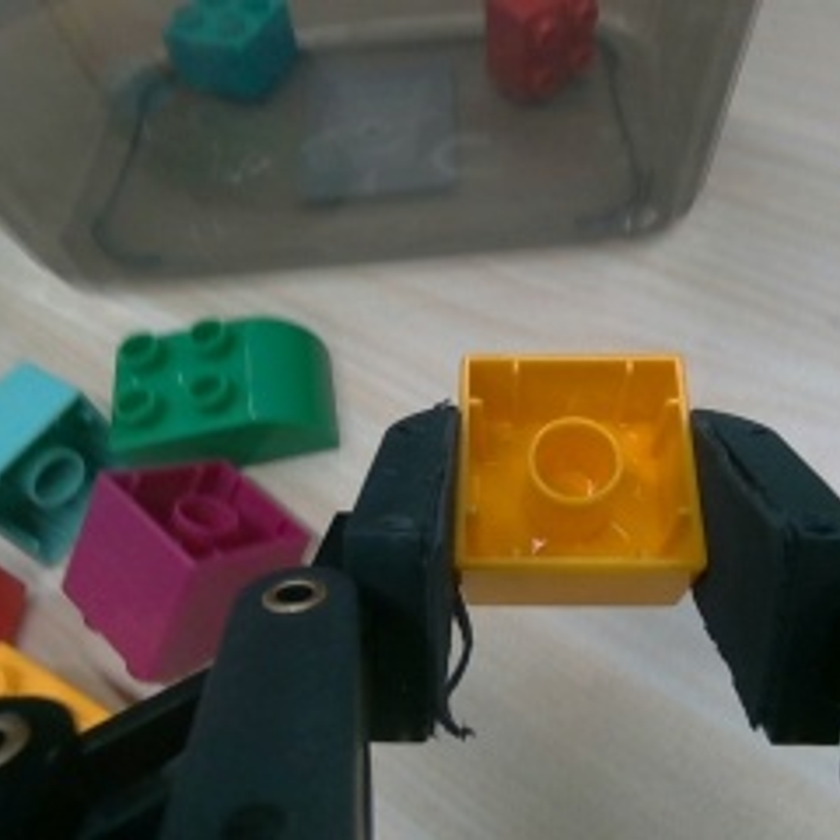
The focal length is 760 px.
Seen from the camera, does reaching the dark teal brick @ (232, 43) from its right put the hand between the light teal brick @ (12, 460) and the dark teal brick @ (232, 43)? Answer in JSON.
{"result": "no"}
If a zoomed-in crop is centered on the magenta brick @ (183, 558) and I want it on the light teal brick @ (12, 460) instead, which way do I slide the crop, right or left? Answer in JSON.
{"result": "left"}
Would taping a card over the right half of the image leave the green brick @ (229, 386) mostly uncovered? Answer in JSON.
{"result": "yes"}
